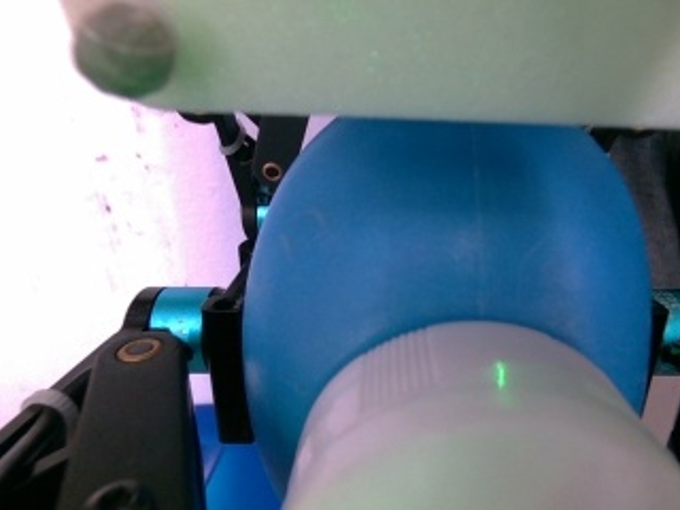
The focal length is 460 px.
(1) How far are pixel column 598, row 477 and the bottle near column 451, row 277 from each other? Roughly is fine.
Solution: 3 cm
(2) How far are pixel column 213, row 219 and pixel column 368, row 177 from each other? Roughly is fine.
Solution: 24 cm
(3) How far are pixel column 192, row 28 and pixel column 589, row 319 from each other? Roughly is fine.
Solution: 7 cm
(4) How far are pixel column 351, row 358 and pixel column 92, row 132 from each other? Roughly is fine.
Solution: 28 cm
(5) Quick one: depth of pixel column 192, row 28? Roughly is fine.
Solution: 5 cm
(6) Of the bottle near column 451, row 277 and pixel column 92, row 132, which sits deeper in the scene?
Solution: pixel column 92, row 132
